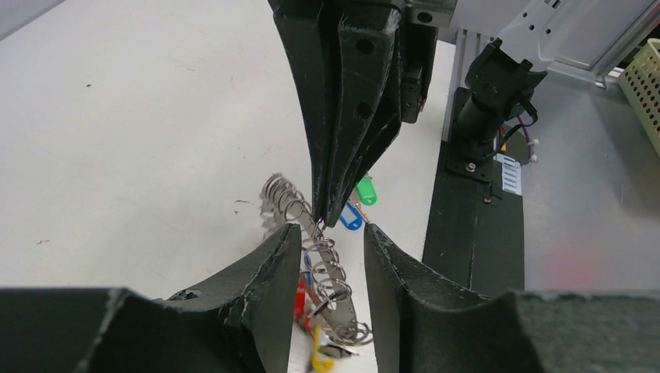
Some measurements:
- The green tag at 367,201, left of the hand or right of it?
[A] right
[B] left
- [A]
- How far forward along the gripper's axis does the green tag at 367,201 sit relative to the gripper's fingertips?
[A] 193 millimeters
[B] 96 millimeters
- [A]
